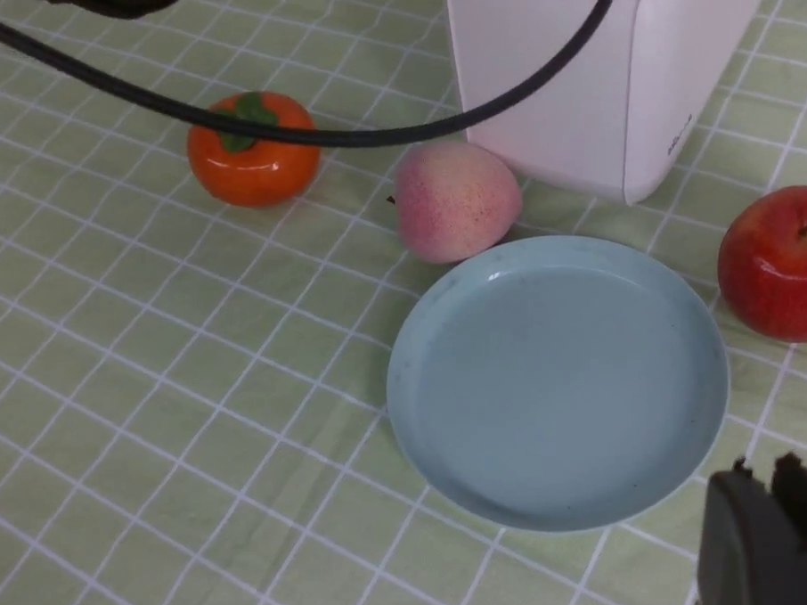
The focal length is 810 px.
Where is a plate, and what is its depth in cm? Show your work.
Position in the image: (559, 363)
Edge pixels: (387, 384), (729, 384)
Apparent size = 729 - 387 = 342 px
Real size ≈ 18.7 cm
Distance = focal length × real size / apparent size = 810 × 18.7 / 342 = 44.3 cm
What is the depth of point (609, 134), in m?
0.445
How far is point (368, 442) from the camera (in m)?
0.468
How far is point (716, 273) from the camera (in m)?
0.483
